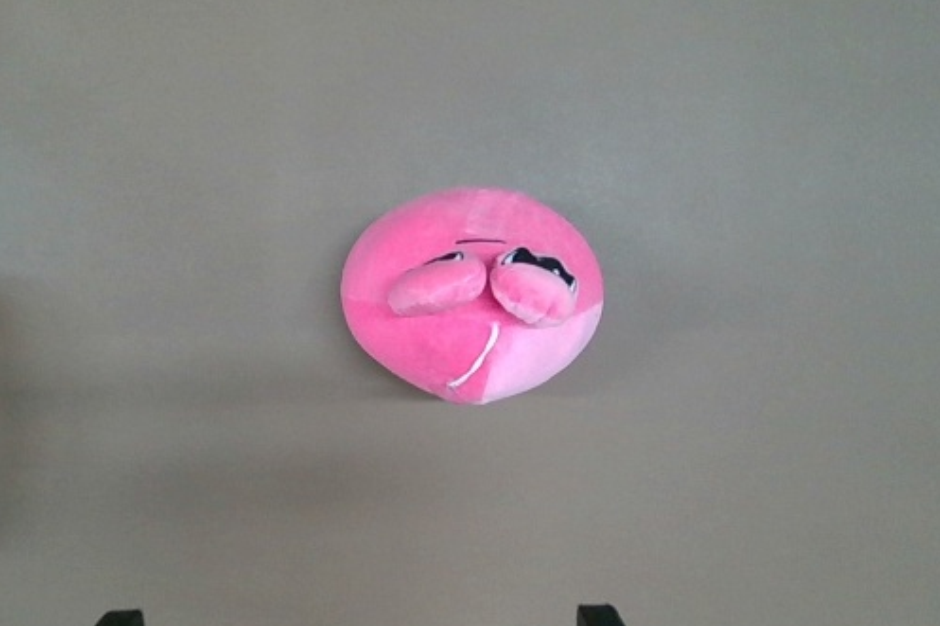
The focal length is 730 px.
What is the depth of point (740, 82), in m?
0.589
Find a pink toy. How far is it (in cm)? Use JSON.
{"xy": [471, 290], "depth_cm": 43.6}
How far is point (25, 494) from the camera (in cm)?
64.8
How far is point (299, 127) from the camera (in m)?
0.602
